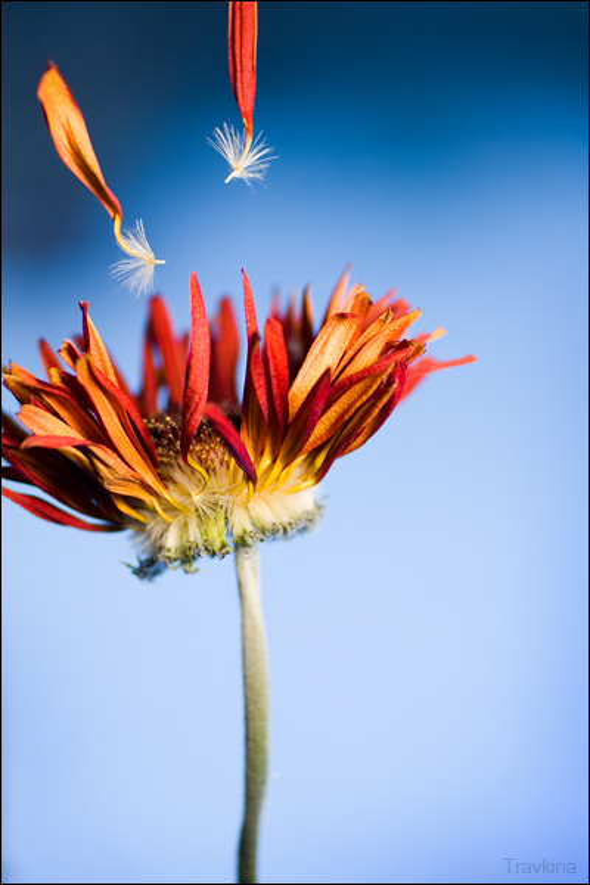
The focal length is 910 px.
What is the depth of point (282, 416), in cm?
14.7
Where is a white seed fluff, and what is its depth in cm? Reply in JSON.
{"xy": [137, 261], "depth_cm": 15.5}
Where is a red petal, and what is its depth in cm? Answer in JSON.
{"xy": [195, 368], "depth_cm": 14.2}
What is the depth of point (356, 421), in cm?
15.0
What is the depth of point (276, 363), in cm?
14.3
